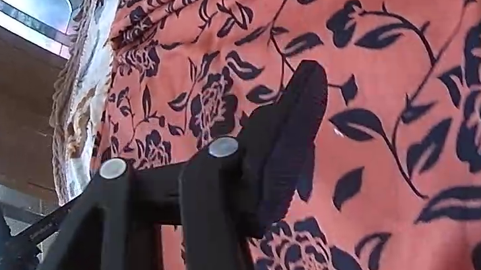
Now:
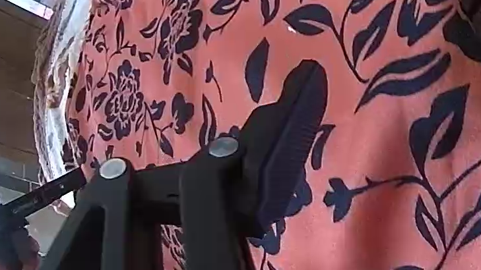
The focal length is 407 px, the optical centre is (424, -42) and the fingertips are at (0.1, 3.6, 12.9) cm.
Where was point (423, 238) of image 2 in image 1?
out of view
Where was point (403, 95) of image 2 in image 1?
[466, 220]
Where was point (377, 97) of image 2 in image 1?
[439, 218]
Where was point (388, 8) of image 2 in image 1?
[444, 125]
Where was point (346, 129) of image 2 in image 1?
[404, 238]
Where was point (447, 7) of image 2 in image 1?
out of view
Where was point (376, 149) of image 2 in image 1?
[439, 265]
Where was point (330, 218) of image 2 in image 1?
out of view
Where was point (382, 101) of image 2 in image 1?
[445, 223]
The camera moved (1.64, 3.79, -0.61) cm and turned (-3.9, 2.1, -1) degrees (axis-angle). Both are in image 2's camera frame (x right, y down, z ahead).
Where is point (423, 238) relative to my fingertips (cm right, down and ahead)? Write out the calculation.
Match in image 1: out of view, so can't triangulate
Estimated depth ≈ 12.4 cm
Right of the camera ≈ 0.0 cm
Down from the camera ≈ 10.3 cm
From the fingertips = (right, down, depth) − fingertips = (0.0, 10.3, 12.4) − (0.1, 3.6, 12.9) = (-0.1, 6.7, -0.5) cm
Would closing now pinch that exact spot? no
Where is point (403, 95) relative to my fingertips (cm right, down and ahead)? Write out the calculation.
Match in image 1: (466, 220)
Lens distortion: too large to triangulate
Estimated depth ≈ 13.5 cm
Right of the camera ≈ -0.7 cm
Down from the camera ≈ 4.7 cm
From the fingertips = (right, down, depth) − fingertips = (-0.7, 4.7, 13.5) − (0.1, 3.6, 12.9) = (-0.8, 1.1, 0.6) cm
Would closing now pinch that exact spot? maybe
